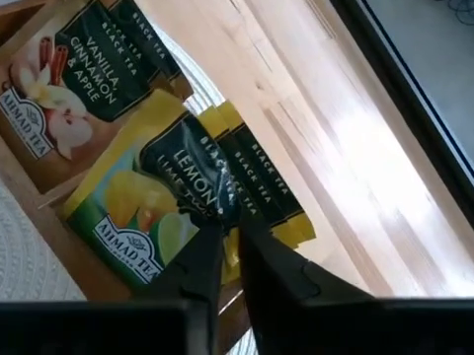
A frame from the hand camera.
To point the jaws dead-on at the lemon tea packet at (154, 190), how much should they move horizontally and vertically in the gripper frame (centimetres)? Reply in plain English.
The in-plane displacement between the gripper axis and the lemon tea packet at (154, 190) amounts to 2.8 cm left and 1.1 cm up.
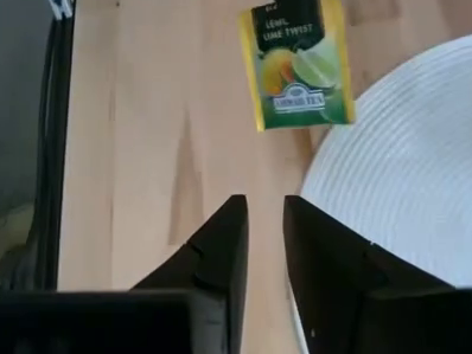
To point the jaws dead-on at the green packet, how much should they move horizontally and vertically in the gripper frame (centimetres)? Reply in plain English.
The in-plane displacement between the gripper axis and the green packet amounts to 2.3 cm right and 2.8 cm up.
